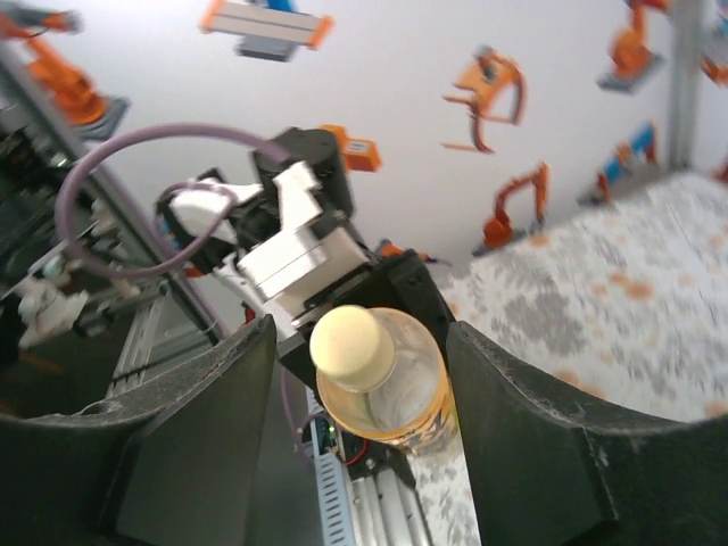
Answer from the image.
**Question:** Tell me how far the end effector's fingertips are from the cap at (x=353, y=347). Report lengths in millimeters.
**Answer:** 22 millimeters

